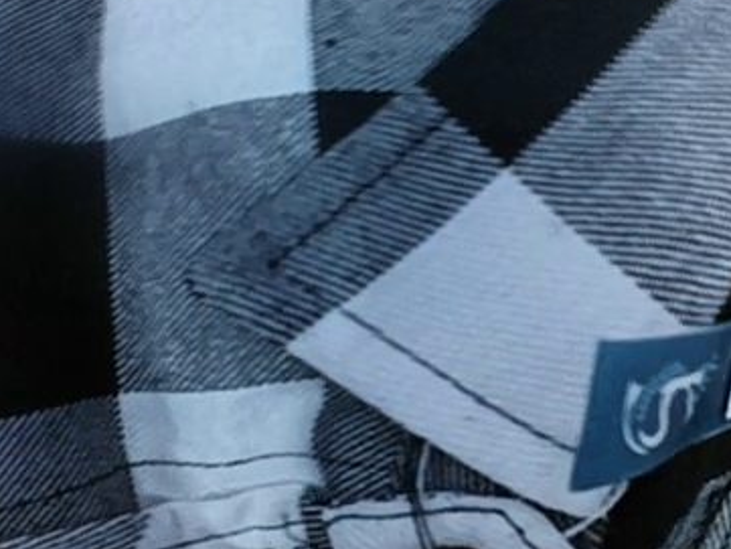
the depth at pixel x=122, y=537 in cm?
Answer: 8.8 cm
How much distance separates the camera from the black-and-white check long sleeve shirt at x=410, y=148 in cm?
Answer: 8.6 cm
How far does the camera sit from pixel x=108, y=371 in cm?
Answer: 9.1 cm
